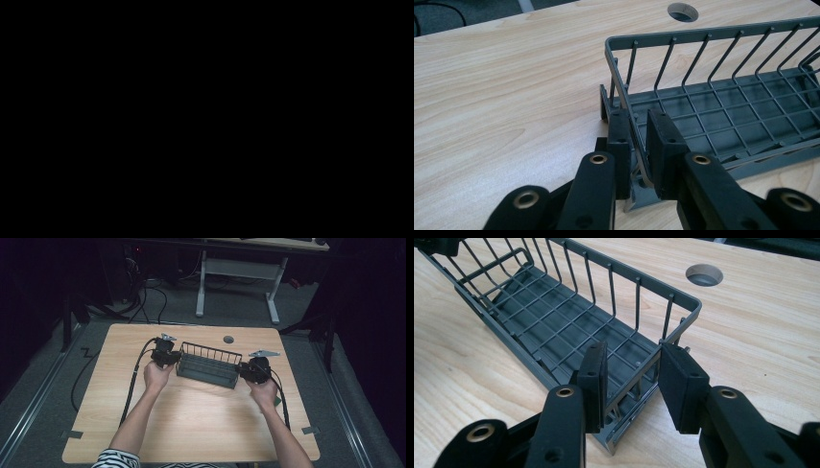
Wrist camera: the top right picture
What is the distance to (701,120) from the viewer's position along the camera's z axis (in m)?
0.200

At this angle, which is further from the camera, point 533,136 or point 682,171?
point 533,136

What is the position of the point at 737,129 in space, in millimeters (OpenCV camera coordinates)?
(113, 14, 194)

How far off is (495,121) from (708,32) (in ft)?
0.680

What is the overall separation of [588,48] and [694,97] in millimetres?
144

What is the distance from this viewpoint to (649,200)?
171 mm

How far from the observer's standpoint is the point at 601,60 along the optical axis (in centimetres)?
25.9

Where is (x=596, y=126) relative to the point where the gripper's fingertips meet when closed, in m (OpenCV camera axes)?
(-0.031, 0.004, 0.099)

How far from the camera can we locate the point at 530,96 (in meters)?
0.223

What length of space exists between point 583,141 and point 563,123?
1.10 inches

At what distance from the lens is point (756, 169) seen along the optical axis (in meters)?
0.194

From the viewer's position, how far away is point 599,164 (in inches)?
2.63

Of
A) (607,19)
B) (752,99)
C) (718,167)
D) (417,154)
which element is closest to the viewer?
(718,167)

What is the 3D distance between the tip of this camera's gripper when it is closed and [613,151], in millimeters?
40

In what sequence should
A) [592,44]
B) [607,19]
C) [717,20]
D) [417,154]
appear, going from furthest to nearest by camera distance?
[717,20] > [607,19] > [592,44] > [417,154]

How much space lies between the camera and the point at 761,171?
0.642 ft

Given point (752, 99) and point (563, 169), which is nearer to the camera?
point (563, 169)

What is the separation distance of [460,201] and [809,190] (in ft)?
1.029

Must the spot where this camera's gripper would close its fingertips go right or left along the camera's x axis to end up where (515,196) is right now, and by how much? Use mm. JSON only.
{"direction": "left", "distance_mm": 38}

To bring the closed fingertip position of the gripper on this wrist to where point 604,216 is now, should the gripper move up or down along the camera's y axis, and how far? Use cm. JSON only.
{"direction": "down", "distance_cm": 1.6}

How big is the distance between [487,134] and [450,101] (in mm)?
58

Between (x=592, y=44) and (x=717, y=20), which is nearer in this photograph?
(x=592, y=44)

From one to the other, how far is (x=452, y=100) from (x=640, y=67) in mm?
208

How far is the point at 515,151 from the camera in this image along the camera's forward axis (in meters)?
0.192

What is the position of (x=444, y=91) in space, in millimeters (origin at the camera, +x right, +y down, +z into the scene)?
(-182, -25, 217)

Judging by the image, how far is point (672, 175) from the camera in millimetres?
79

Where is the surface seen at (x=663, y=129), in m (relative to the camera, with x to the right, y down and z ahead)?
(0.019, 0.006, 0.083)
